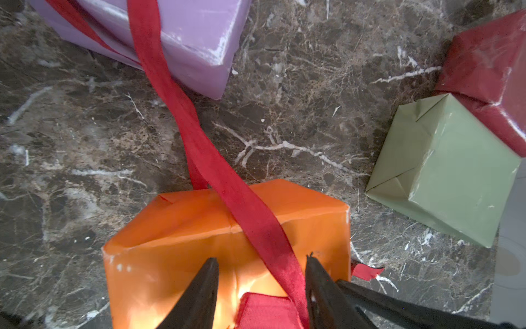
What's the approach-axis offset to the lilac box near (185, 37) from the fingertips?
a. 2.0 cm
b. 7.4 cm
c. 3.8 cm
b
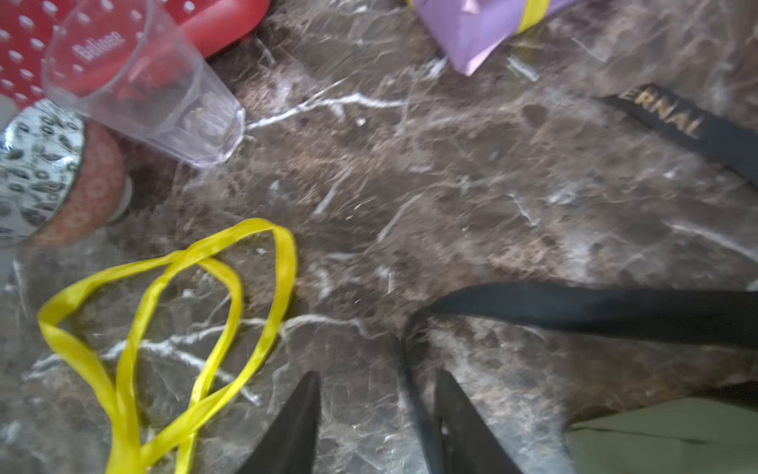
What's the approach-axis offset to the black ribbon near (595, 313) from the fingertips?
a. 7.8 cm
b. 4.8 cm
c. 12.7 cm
b
